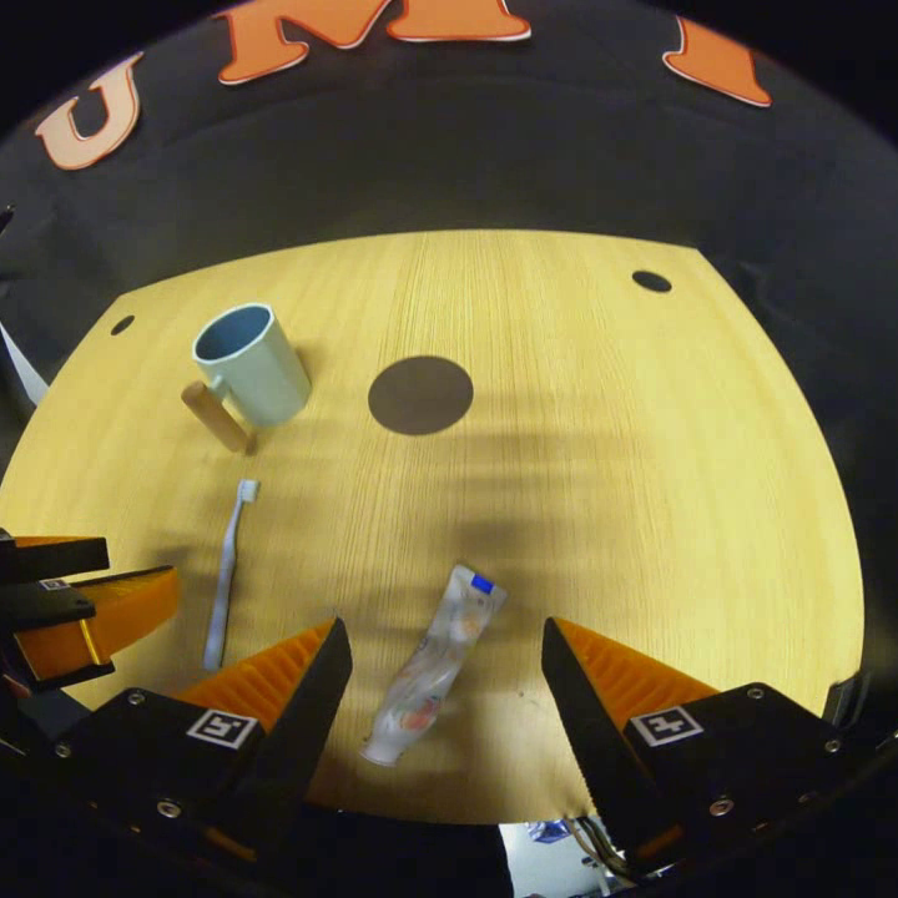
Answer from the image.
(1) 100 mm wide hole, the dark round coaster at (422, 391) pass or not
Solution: Yep.
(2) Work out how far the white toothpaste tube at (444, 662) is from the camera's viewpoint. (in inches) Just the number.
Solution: 7
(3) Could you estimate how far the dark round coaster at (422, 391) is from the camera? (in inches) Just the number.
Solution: 12
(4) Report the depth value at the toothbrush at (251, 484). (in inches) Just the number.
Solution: 11
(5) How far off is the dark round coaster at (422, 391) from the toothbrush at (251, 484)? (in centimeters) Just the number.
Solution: 15
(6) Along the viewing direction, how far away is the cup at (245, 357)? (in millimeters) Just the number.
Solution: 232
